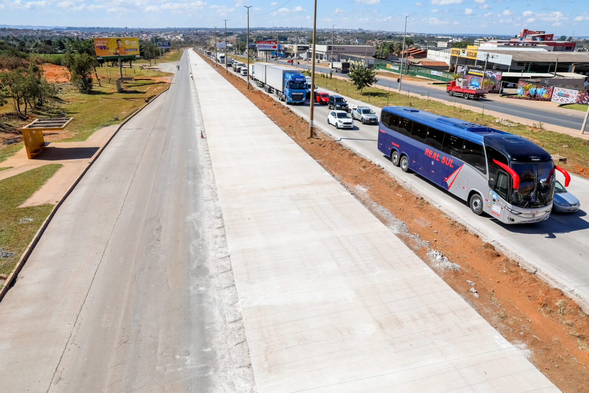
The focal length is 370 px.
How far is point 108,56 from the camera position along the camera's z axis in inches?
2494

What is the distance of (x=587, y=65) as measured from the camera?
2844 inches

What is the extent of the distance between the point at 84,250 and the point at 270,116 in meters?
25.1

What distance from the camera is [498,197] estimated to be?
45.5 feet

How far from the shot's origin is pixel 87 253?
12.6 meters

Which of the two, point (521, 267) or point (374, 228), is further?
point (374, 228)

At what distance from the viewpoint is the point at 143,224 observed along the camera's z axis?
14594 millimetres

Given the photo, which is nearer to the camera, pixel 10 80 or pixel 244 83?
pixel 10 80

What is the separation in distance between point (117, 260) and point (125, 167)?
10.6 meters

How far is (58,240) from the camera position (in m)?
13.4

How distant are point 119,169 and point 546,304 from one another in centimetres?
2052

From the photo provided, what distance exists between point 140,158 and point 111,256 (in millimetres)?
11879

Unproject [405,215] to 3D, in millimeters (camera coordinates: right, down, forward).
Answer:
(4757, 811, 15695)

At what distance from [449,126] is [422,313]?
9919 mm

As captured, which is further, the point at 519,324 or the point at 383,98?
the point at 383,98

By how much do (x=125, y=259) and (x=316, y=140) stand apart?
17653 millimetres

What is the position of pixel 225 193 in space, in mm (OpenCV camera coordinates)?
(-3266, -154, 17344)

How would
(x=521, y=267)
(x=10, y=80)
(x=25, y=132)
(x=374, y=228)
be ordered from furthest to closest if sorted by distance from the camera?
(x=10, y=80)
(x=25, y=132)
(x=374, y=228)
(x=521, y=267)

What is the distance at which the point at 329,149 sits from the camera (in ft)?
82.6

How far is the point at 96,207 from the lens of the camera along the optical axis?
1606cm

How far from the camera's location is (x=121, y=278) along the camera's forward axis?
1133 centimetres

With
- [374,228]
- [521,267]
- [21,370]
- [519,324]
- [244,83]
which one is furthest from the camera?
[244,83]

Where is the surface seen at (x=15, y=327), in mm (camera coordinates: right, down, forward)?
(-7100, 3328, 9367)
